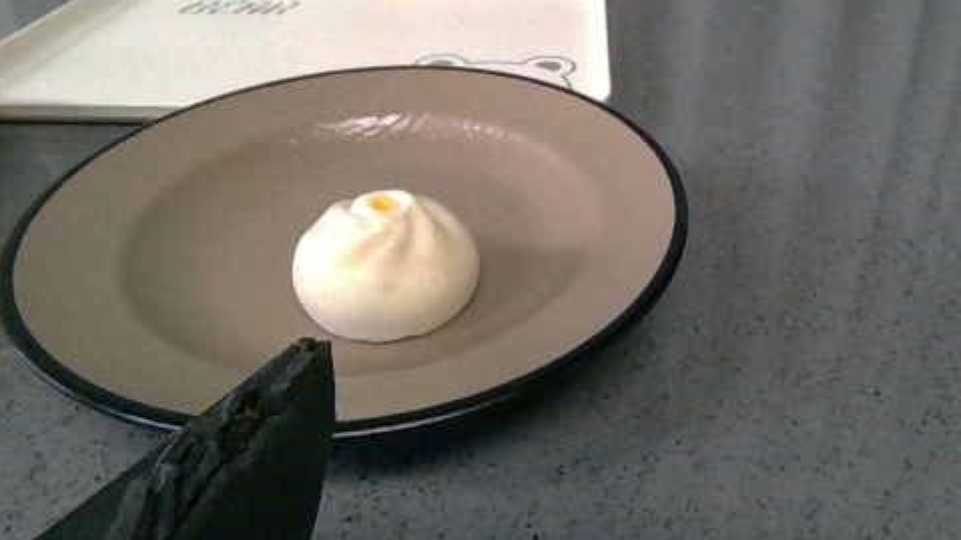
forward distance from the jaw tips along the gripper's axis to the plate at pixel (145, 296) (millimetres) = 127
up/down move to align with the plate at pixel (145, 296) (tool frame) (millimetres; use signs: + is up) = -89
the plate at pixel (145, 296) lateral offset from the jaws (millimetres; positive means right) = -147
